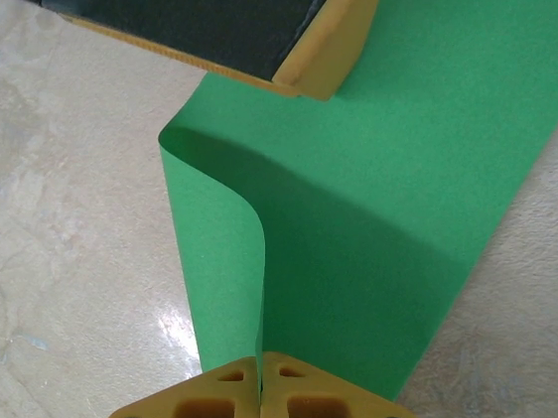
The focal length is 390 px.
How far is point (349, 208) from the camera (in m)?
0.105
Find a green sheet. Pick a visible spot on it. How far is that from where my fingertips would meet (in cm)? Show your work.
Where the fingertips would meet: at (263, 373), depth ≈ 9.4 cm
Green sheet: at (337, 219), depth ≈ 10.6 cm
Forward = object depth − fingertip depth = 10.6 − 9.4 = 1.2 cm
Right of the fingertips ≈ 2.0 cm
Down from the fingertips ≈ -3.7 cm
Total distance = √(forward² + right² + down²) = √(1.2² + 2.0² + (-3.7)²) = 4.4 cm
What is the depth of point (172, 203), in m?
0.127
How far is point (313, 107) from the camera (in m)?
0.111
